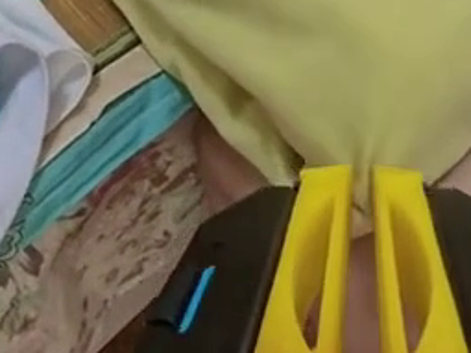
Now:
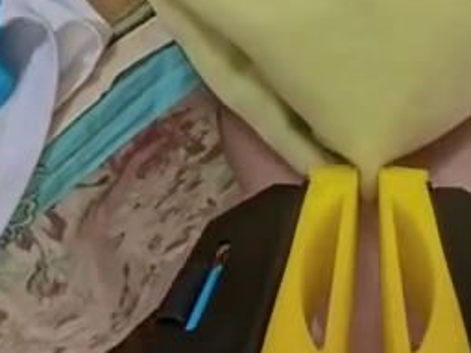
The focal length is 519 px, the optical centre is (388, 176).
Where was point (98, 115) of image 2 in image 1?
[87, 144]
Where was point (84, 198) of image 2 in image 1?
[61, 231]
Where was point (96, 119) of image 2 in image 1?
[85, 148]
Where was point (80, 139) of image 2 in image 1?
[67, 168]
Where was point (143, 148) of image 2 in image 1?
[118, 179]
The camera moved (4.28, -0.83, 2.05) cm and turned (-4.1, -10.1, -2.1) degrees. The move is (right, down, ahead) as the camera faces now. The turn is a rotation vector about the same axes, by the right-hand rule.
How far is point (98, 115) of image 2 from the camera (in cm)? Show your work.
Same point in image 1: (87, 144)
Lens distortion: too large to triangulate
Depth ≈ 26.4 cm
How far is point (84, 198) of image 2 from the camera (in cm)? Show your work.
Same point in image 1: (61, 231)
Lens distortion: too large to triangulate
Depth ≈ 29.9 cm
